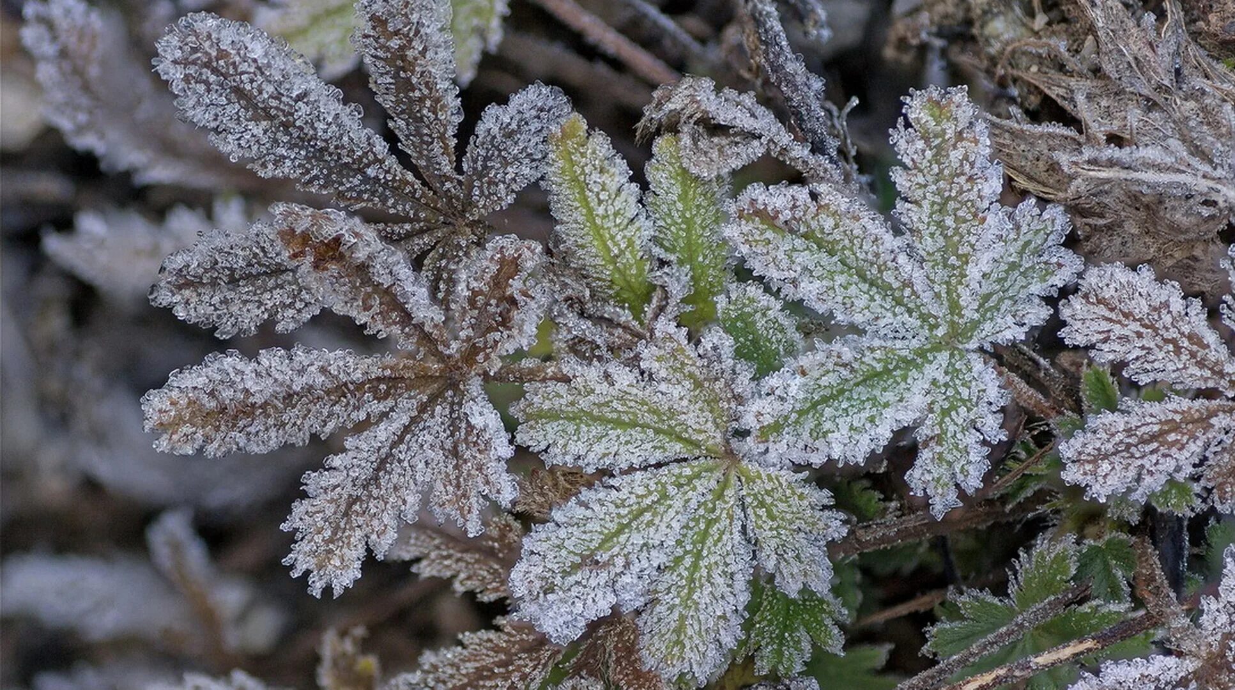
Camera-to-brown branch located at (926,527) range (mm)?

165 mm

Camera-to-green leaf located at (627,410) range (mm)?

148 mm

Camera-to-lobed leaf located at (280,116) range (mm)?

147 mm

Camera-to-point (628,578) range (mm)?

143 mm

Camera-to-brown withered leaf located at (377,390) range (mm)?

148 mm

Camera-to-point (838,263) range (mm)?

145 mm

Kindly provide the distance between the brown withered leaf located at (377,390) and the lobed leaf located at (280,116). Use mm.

32 mm

